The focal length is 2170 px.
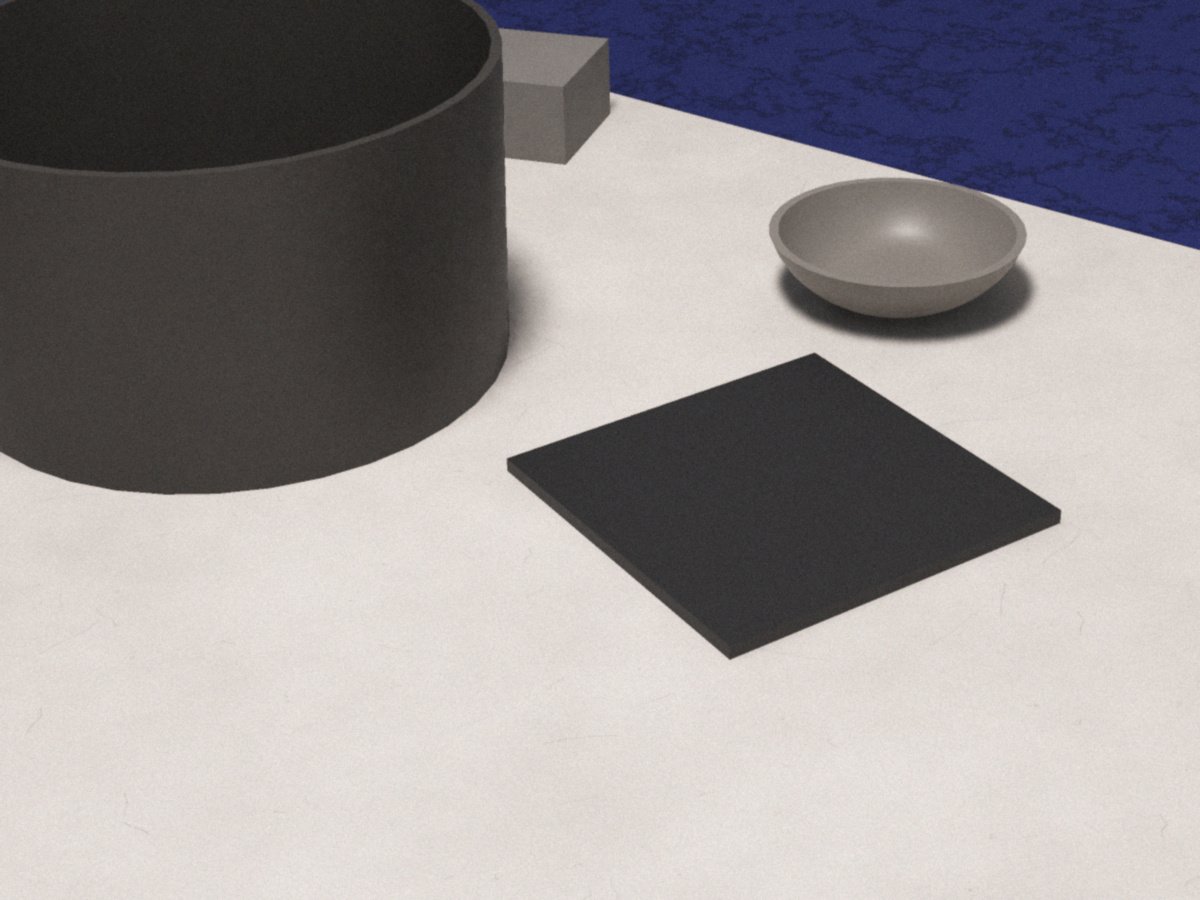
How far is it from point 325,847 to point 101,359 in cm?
16.8

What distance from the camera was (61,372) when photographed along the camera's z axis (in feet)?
1.90

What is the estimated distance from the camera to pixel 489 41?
0.62 m

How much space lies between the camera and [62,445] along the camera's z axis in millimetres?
593

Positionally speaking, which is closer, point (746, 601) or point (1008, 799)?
point (1008, 799)

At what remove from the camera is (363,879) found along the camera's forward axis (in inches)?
18.04

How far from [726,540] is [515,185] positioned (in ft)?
0.80

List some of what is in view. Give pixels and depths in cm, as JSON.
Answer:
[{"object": "tile", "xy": [779, 500], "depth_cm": 57.4}]

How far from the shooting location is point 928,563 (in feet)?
1.79

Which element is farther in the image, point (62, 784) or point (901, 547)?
point (901, 547)

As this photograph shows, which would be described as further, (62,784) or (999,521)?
(999,521)

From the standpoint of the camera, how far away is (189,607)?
54.6 cm

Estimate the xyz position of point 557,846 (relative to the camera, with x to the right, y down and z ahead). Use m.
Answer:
(-0.009, 0.085, 0.465)

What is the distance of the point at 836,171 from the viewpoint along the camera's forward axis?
76.6 cm

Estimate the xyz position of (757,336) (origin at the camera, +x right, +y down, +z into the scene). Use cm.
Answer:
(4.8, -3.5, 66.2)

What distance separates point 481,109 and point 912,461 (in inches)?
5.96

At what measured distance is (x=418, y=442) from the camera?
0.61m
